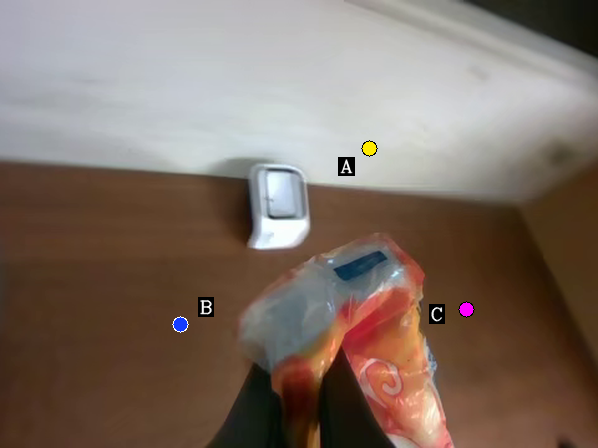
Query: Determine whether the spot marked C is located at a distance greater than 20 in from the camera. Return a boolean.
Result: true
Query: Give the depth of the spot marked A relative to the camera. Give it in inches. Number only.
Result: 29.3
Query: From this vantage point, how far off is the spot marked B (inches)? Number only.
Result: 22.2
